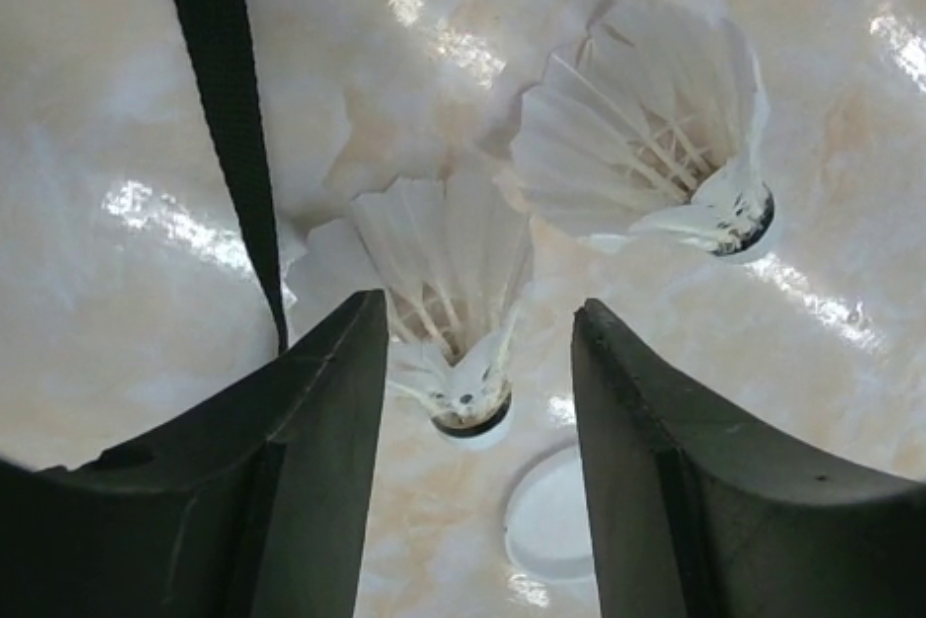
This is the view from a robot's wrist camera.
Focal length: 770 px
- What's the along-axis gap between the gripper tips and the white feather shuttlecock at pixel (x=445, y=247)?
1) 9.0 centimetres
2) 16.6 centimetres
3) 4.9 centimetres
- 3
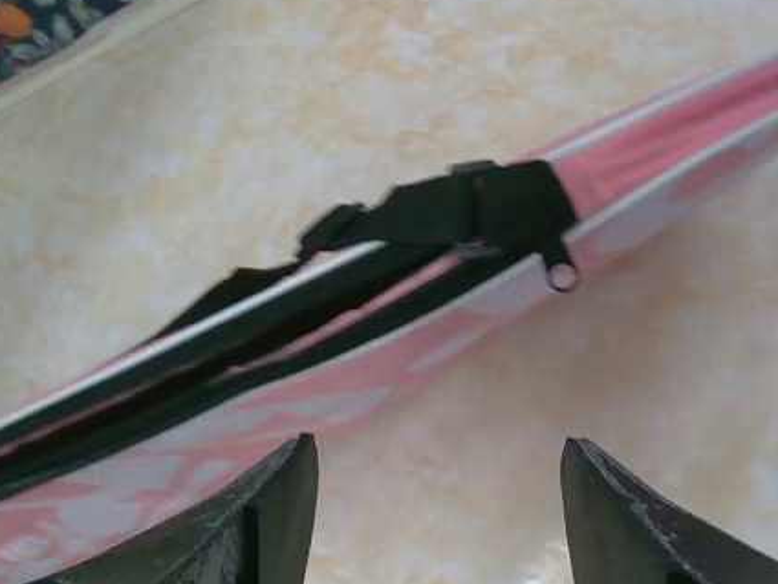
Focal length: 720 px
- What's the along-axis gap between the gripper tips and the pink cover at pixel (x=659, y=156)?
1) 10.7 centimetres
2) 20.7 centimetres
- 1
